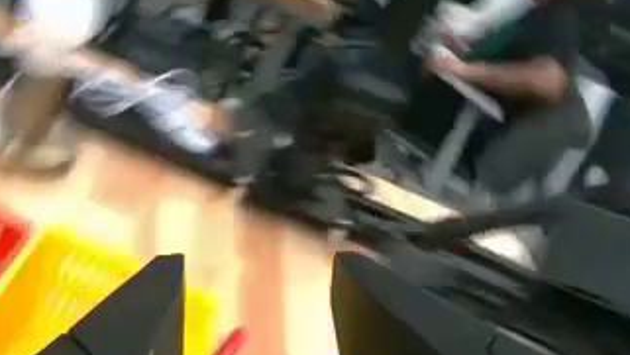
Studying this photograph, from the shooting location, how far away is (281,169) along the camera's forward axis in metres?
0.625

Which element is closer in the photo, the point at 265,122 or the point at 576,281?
the point at 576,281

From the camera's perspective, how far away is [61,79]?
48.2 centimetres

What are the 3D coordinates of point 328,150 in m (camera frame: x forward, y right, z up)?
(0.612, 0.010, 0.026)

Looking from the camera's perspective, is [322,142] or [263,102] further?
[263,102]

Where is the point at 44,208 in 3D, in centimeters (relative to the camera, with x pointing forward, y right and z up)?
(45.4, -20.4, -2.4)

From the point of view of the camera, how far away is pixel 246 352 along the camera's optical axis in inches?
17.21

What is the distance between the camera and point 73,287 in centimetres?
36.2

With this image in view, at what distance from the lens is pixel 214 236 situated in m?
0.539

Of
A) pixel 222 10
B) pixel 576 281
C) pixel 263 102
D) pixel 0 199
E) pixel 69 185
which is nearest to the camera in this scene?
pixel 576 281

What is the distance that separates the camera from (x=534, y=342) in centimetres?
29.7

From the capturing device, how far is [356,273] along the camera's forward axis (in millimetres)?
99

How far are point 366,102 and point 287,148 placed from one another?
9.7 cm

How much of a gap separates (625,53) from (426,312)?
0.939 feet

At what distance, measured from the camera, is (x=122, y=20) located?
2.663 meters

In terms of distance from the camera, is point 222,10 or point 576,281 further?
point 222,10

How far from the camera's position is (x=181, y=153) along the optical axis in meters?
0.601

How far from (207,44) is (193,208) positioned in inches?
98.22

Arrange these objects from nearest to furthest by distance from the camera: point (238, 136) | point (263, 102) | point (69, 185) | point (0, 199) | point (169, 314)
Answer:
1. point (169, 314)
2. point (0, 199)
3. point (69, 185)
4. point (238, 136)
5. point (263, 102)

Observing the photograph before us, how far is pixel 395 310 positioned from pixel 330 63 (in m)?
0.508

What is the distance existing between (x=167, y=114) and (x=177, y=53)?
2.130 metres

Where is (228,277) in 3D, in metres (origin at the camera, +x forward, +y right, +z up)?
(0.499, -0.070, -0.079)

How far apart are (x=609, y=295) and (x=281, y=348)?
0.256 meters
